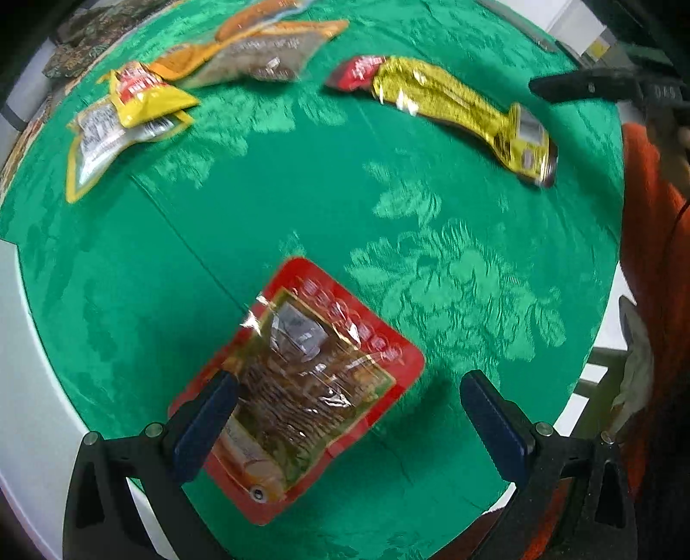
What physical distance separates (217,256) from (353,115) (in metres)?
0.117

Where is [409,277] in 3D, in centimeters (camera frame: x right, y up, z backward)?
(3.1, 1.0, -13.1)

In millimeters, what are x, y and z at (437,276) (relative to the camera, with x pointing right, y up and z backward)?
(46, 10, -132)

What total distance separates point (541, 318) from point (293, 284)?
149mm

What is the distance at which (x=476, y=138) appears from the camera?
14.4 cm

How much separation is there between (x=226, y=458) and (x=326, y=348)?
0.076 meters

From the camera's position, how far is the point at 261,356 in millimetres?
113

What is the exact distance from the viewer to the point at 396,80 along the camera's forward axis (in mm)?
133

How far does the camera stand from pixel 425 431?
126 mm

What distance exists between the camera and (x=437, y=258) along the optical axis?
0.436ft

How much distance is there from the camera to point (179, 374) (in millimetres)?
117

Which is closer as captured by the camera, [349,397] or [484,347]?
[349,397]

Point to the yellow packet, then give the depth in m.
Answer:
(456, 114), 0.136 m

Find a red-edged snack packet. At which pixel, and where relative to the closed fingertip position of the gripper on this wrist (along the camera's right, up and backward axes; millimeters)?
[298, 387], offset (-22, -5, 21)

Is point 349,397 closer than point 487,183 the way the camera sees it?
Yes

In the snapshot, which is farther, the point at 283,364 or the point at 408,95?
the point at 408,95

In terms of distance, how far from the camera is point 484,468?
0.409 feet

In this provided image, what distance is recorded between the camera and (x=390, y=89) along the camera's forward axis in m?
0.135

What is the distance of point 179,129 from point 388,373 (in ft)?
0.643
